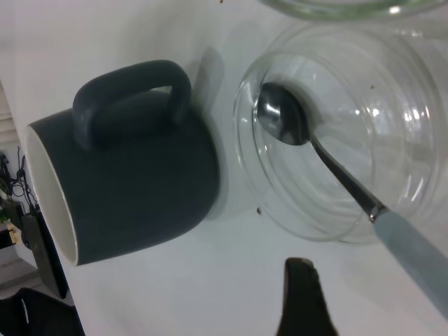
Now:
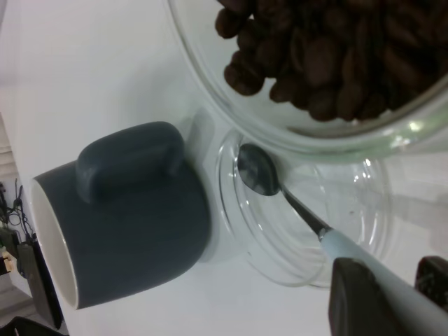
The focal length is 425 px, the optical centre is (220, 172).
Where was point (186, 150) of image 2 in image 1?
[193, 98]
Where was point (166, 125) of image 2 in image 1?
[171, 64]
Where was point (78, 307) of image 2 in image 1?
[78, 263]
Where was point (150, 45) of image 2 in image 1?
out of view
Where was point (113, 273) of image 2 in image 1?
[114, 226]
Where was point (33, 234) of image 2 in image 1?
[36, 205]
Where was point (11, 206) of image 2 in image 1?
[14, 177]
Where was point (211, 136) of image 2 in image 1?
[221, 79]
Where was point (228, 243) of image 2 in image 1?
[238, 198]
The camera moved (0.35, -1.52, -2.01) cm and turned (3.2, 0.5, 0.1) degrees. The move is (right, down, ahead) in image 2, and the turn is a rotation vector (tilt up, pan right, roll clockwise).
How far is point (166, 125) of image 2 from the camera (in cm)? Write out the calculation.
Match in image 1: (171, 64)
Lens distortion: small
Corrected for the turn = (171, 64) rotated by (-3.2, -0.5, -0.1) degrees = (168, 89)
Shift in y = 89 − 125 = -36 px
Pixels from centre = 89 − 172 = -83 px
Depth = (focal length × move down − pixels from centre × move ahead) / shift = (425 × (-1.52) − (-83) × (-2.01)) / (-36) = (-646 − 166.83) / (-36) = -812.83 / (-36) = 22.6 cm
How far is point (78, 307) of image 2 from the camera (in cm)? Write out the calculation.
Match in image 1: (78, 263)
Lens distortion: small
Corrected for the turn = (78, 263) rotated by (-3.2, -0.5, -0.1) degrees = (72, 289)
Shift in y = 289 − 307 = -18 px
Pixels from centre = 289 − 172 = 117 px
Depth = (focal length × move down − pixels from centre × move ahead) / shift = (425 × (-1.52) − 117 × (-2.01)) / (-18) = (-646 − (-235.17)) / (-18) = -410.83 / (-18) = 22.8 cm
